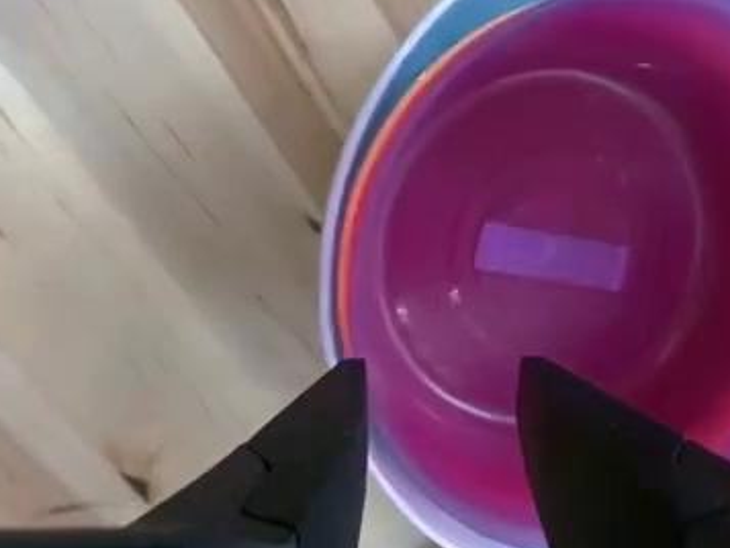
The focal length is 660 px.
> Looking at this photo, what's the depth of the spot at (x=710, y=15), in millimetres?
Approx. 149 mm.
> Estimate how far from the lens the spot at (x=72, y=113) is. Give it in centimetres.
Approx. 17.2 cm.
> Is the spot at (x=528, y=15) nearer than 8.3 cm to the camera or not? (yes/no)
No.
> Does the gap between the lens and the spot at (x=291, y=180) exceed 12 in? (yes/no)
No.
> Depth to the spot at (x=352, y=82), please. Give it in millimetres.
Approx. 184 mm.
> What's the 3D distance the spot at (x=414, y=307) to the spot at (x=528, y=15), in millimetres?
Approx. 78 mm.
